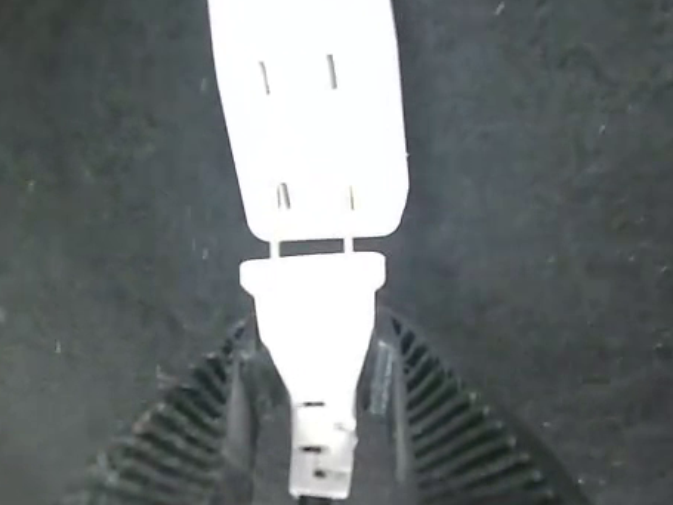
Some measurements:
Estimate the real-world distance between the white outlet strip at (311,95) and the white two-prong plug at (312,302).
Close to 36 mm.

Not the pixel distance, the real one: how far is the point at (355,28) from the point at (324,434)?
Estimated: 70 mm.

How far away from the viewer does the white two-prong plug at (312,302) sit?
It's about 119 mm away.

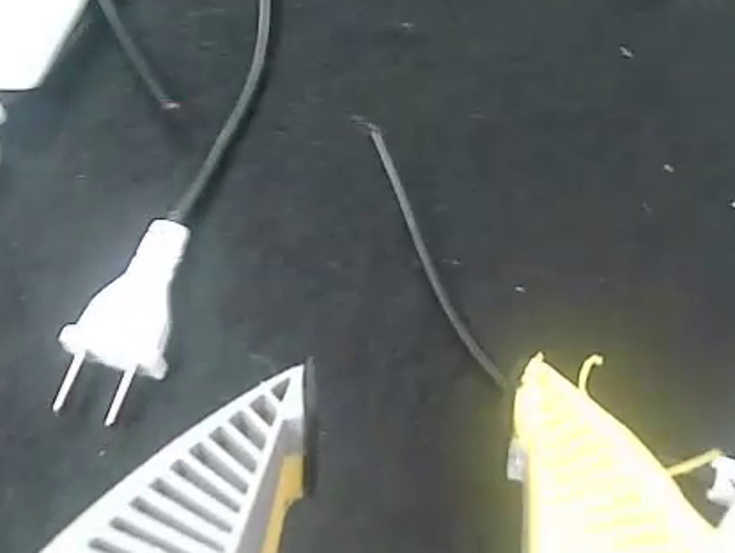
Estimate the real-world distance between the loose plug at (116,332) and the point at (84,376).
Close to 16 mm.

Not the pixel distance, the real one: how far is the point at (165,355) from the point at (216,34)?
Estimated: 107 mm.

How far away from the viewer does the point at (291,54) sit?
It's about 253 mm away.

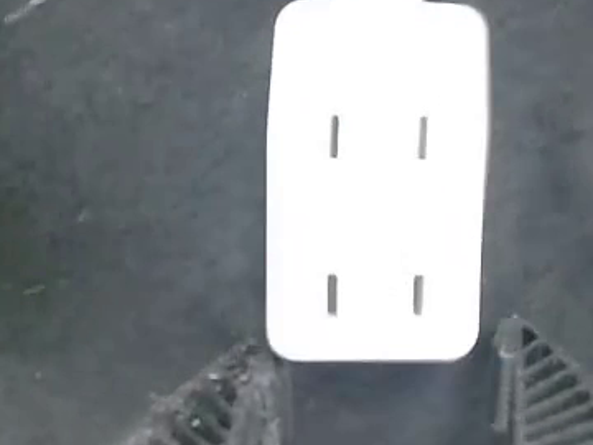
Estimate the real-world distance between the point at (432,299) and the point at (575,299).
Close to 30 mm.

Not the pixel distance, the real one: how far is the point at (394,218) from the white outlet block at (378,185)?
Estimated: 5 mm.

How far away from the viewer does the white outlet block at (378,185) sit?
It's about 105 mm away.

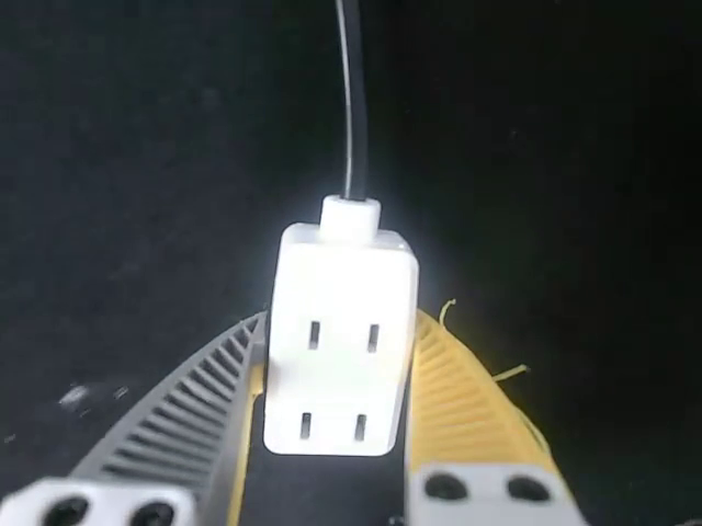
Estimate the real-world distance between the point at (506,160) and the white outlet socket at (342,287).
Close to 59 mm.

Not the pixel distance, the real one: how far is the point at (190,472) from the point at (604,470)?
Estimated: 156 mm.

How far away from the viewer does the white outlet socket at (342,287) sit?
It's about 105 mm away.

